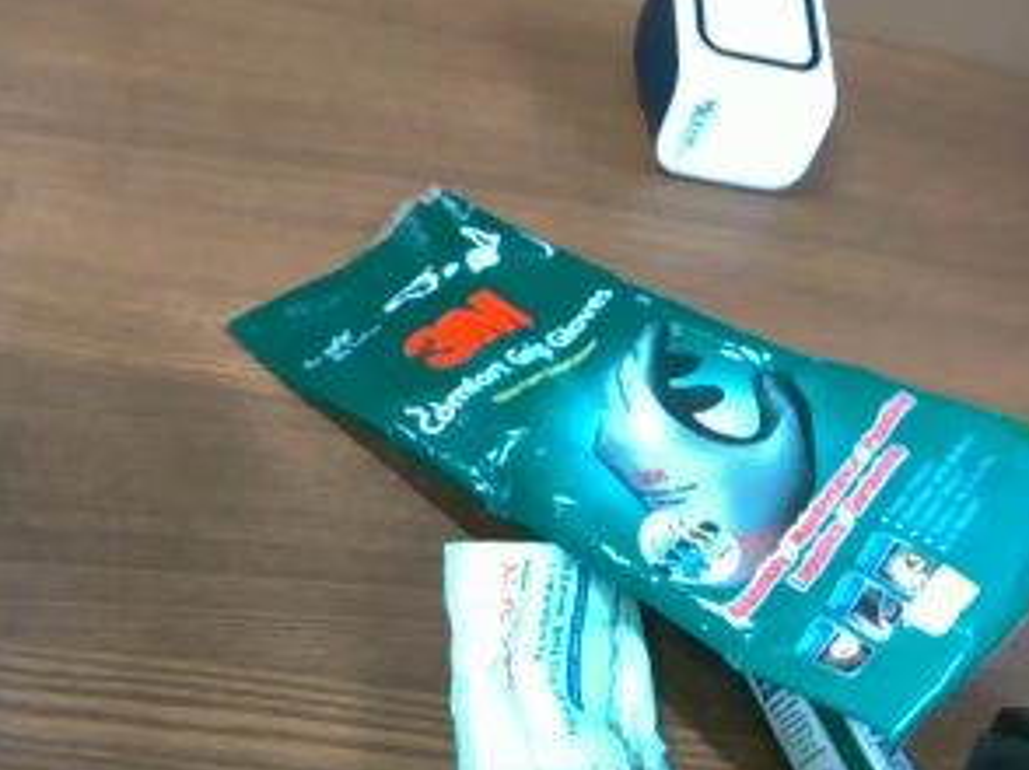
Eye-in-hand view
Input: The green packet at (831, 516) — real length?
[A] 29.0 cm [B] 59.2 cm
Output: [A]
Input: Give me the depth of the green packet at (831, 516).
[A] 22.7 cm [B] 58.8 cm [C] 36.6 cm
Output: [C]
